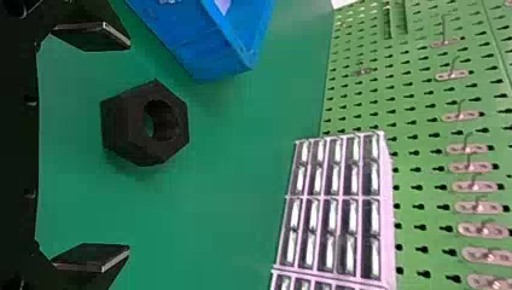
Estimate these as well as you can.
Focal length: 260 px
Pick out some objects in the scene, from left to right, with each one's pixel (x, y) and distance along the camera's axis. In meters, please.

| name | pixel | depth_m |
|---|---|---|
| black hexagonal nut | [145, 125] | 0.330 |
| blue plastic bin | [210, 44] | 0.343 |
| metal pegboard hook | [361, 71] | 0.931 |
| green pegboard | [428, 75] | 0.788 |
| metal pegboard hook | [446, 41] | 0.819 |
| metal pegboard hook | [452, 74] | 0.747 |
| metal pegboard hook | [473, 185] | 0.582 |
| metal pegboard hook | [478, 199] | 0.563 |
| metal pegboard hook | [483, 228] | 0.533 |
| metal pegboard hook | [489, 254] | 0.507 |

